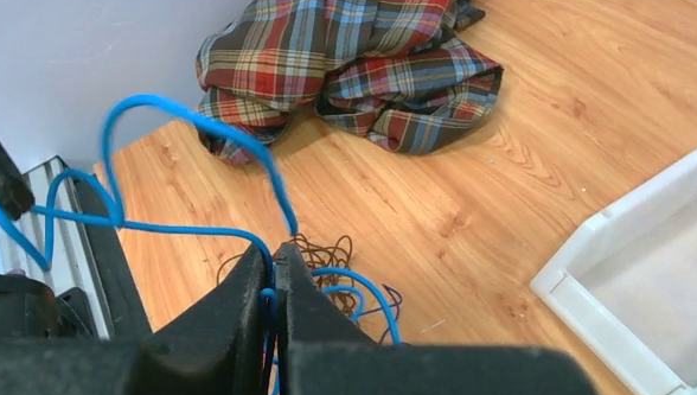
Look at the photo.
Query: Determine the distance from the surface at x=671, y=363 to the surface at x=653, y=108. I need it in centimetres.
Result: ~24.8 centimetres
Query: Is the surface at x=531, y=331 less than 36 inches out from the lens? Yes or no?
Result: Yes.
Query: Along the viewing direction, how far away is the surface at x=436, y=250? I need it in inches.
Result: Looks like 18.1 inches.
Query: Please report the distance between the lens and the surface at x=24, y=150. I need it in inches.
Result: 22.9 inches or so.
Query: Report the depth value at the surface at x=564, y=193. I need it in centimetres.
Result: The camera is 47.4 centimetres from the surface at x=564, y=193.
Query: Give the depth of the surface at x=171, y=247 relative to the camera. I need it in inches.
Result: About 19.9 inches.
